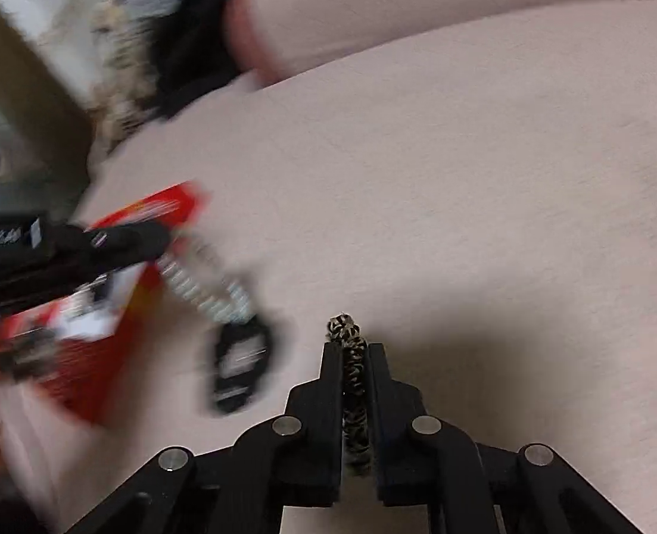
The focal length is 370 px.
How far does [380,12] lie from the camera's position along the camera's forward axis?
1.350 ft

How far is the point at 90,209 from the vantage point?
69.8cm

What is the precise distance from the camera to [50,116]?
0.944 metres

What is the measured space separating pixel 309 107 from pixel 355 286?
0.872 feet

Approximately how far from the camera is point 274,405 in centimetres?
18.5

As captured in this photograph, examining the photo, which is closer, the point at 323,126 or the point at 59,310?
the point at 323,126

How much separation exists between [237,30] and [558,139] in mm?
560

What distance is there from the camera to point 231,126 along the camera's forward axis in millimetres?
491

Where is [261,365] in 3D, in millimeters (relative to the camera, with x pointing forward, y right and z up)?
(206, -39, -57)

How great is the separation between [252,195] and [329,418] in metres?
0.274

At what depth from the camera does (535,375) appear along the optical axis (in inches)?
5.02

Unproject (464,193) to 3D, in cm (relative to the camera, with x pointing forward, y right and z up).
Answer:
(20.4, 8.0, 4.3)

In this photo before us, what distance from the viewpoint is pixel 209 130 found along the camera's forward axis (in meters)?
0.540

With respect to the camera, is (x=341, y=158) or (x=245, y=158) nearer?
(x=341, y=158)

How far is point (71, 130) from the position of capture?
1023 millimetres

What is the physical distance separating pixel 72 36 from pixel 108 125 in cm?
53.3

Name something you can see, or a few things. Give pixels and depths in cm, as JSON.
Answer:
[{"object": "leopard-print scrunchie", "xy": [350, 334], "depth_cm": 13.1}]

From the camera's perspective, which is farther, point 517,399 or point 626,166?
point 626,166
